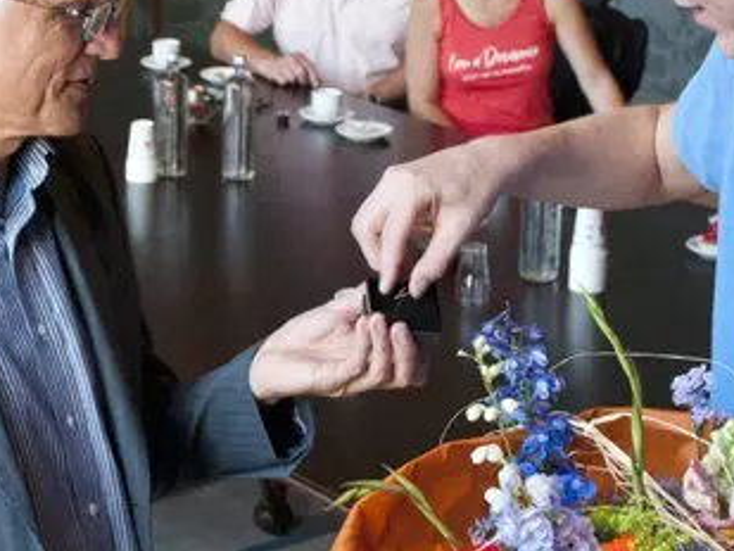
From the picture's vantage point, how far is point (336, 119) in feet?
16.6

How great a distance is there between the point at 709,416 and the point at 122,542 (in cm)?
81

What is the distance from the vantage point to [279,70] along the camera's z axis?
219 inches

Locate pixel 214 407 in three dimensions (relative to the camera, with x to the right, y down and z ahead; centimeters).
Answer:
(-18, 15, 229)

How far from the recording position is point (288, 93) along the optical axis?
17.9 ft

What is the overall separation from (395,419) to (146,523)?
107cm

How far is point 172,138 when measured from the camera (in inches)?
181

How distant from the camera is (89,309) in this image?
6.95 ft

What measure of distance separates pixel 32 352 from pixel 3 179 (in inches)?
7.7

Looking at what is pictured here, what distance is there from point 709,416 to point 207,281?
2382 millimetres

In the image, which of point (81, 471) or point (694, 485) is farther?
point (81, 471)

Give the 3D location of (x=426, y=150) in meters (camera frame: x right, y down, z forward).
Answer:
(0.14, -0.30, 4.81)

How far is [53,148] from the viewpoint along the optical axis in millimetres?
2191

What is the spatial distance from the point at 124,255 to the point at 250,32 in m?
4.01

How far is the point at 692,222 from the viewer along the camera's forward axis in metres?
4.21

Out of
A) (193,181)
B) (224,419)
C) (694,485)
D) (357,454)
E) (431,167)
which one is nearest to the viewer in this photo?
(694,485)

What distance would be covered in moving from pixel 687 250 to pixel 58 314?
216cm

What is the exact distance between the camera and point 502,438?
153 cm

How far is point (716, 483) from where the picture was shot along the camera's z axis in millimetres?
1453

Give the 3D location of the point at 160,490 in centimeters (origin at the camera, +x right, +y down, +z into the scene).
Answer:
(-24, 25, 233)

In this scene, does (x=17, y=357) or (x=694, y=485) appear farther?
(x=17, y=357)

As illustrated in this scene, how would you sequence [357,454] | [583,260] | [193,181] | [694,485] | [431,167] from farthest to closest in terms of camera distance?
[193,181]
[583,260]
[357,454]
[431,167]
[694,485]

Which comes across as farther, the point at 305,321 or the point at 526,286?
the point at 526,286
